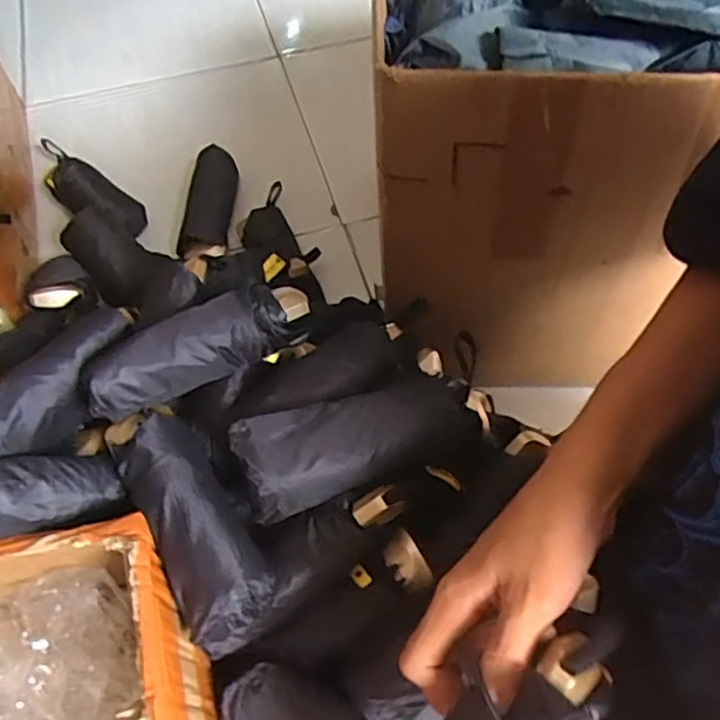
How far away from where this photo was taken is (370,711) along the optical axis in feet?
1.348

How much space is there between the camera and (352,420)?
421 mm

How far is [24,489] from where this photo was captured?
42.1 cm

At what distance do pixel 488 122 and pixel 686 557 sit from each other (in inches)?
11.73

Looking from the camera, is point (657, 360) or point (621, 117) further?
point (621, 117)

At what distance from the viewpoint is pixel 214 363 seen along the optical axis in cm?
48.5

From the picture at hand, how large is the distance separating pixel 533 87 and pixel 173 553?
1.215 feet

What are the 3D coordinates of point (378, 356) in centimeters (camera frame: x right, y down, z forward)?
(1.4, -0.1, 50.1)

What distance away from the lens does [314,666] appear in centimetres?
43.2

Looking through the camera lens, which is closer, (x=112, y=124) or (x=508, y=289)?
(x=508, y=289)

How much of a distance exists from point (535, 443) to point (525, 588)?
17.4 centimetres

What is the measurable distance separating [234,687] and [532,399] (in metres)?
0.416

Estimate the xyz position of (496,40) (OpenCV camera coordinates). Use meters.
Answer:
(0.096, -0.222, 0.486)

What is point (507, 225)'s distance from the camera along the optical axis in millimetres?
512

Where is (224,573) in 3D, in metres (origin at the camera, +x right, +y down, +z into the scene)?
(-0.083, 0.131, 0.392)

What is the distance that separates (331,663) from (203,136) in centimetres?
79.4

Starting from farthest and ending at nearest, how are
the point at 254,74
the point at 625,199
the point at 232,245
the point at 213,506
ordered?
the point at 254,74 > the point at 232,245 > the point at 625,199 > the point at 213,506

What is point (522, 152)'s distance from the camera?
0.462m

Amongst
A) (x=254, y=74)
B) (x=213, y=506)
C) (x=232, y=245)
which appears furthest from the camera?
(x=254, y=74)

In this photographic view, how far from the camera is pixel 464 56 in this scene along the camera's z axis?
0.490 m

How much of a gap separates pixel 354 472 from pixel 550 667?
18.9 cm

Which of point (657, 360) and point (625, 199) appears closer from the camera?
point (657, 360)

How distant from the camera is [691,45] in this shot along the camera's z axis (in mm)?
471
